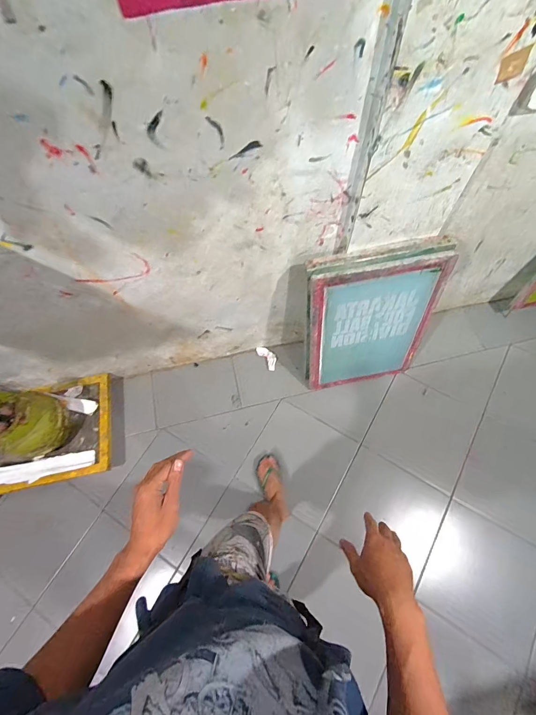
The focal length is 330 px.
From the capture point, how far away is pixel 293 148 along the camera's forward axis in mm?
730

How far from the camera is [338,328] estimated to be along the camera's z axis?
47.26 inches

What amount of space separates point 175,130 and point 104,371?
45.77 inches

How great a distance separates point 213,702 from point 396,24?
921 millimetres

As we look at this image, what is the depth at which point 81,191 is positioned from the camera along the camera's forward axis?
0.734 m

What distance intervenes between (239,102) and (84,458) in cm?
137.7

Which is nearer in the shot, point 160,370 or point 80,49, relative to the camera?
point 80,49

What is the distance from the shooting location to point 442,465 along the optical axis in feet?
4.640

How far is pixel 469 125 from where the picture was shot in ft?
2.346

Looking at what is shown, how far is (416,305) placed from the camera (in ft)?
3.829

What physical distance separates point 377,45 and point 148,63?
401 millimetres

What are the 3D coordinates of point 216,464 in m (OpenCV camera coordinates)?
(-0.227, 0.474, 1.447)

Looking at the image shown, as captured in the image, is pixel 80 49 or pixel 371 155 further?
pixel 371 155

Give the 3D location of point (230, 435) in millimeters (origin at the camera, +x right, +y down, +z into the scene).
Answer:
(-171, 357, 1503)

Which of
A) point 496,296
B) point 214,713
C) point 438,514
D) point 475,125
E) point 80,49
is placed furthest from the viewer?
point 496,296

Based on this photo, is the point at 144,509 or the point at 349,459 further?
the point at 349,459

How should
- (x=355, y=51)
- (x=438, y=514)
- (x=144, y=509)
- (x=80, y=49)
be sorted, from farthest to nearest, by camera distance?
(x=438, y=514) → (x=355, y=51) → (x=80, y=49) → (x=144, y=509)

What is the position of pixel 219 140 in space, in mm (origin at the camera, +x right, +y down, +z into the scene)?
(-100, -453, 684)

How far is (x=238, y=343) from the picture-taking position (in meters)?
1.561

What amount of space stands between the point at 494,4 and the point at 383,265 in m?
0.568

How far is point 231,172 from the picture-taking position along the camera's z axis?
2.458 ft

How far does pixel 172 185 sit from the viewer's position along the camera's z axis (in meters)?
0.761

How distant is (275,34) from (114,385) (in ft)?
4.602
